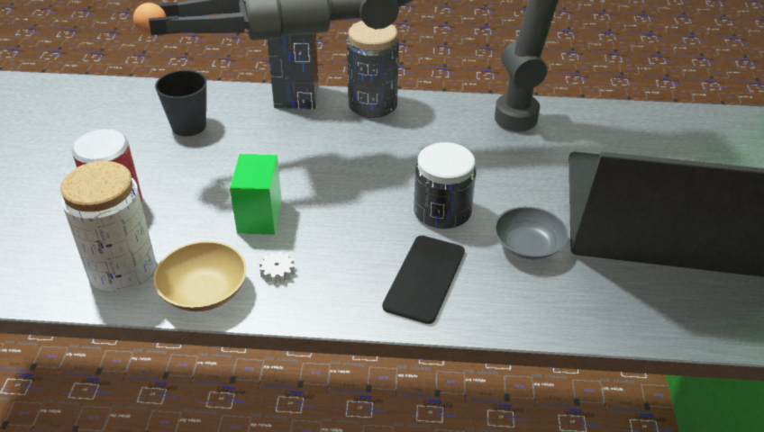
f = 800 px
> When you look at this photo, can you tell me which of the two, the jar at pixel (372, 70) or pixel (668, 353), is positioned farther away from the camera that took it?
jar at pixel (372, 70)
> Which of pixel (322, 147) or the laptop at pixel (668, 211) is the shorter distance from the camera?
laptop at pixel (668, 211)
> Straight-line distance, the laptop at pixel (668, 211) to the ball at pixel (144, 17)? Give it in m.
0.706
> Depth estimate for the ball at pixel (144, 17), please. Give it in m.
1.032
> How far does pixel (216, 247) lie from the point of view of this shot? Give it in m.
1.041
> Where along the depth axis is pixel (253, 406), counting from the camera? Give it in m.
1.780
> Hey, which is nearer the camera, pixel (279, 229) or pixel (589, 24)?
pixel (279, 229)
